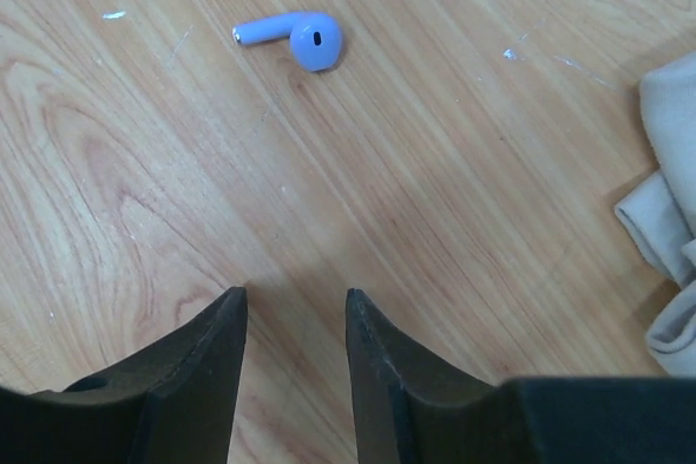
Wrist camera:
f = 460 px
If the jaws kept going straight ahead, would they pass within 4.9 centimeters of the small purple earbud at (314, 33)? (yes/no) No.
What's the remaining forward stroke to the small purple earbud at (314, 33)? Around 5.4 centimeters.
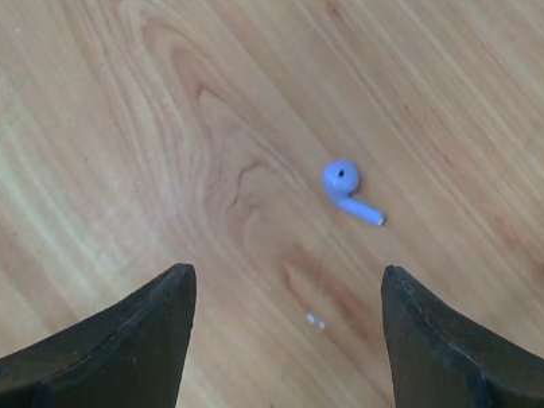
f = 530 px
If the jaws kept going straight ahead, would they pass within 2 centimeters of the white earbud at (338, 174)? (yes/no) No.
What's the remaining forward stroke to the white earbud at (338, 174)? Around 7.3 centimeters.
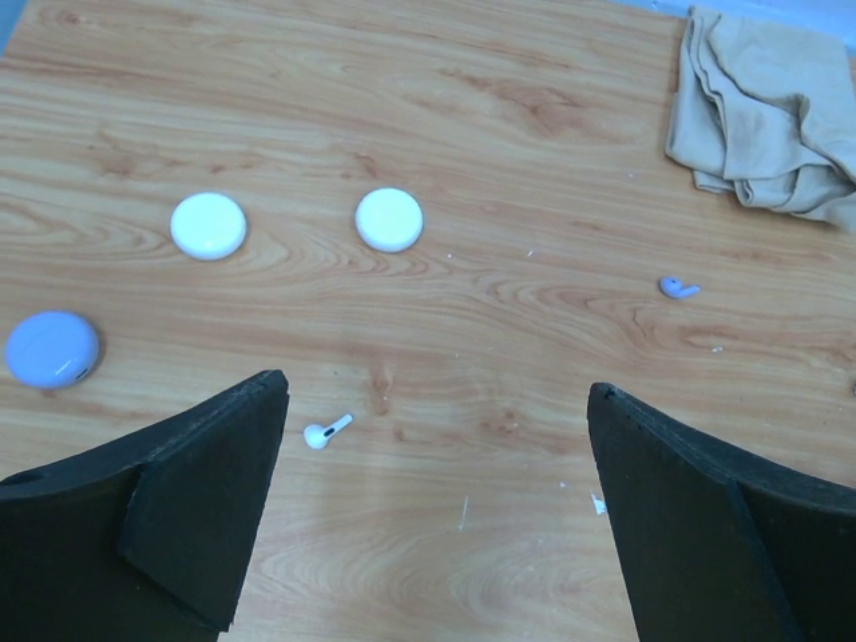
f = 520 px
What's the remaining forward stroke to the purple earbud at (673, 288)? Around 20.8 centimeters.
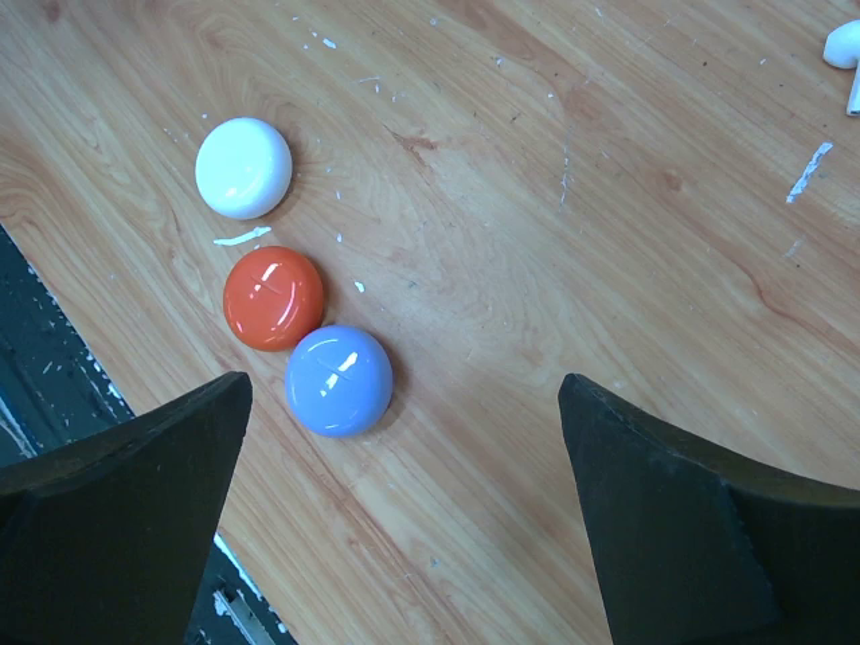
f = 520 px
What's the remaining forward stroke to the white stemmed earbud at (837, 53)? Around 11.7 centimeters.
